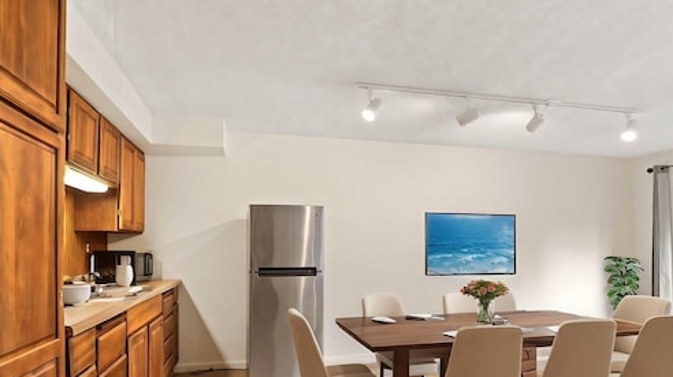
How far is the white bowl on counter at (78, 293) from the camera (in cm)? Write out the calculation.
Opposite edges: (62, 294), (91, 294)
Physical size ≈ 15.7 cm
Apparent size = 91 - 62 = 29 px
Focal length ≈ 430 px
Depth = focal length × physical size / apparent size = 430 × 15.7 / 29 = 232.8 cm
